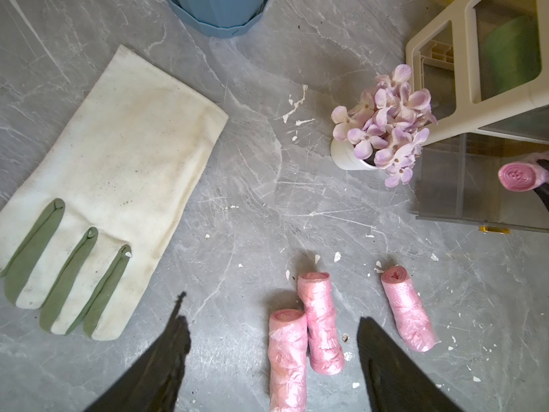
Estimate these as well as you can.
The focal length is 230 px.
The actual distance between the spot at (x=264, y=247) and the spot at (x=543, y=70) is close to 31 cm.
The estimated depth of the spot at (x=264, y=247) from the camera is 28 cm.
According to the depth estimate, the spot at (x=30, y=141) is 22 cm from the camera.
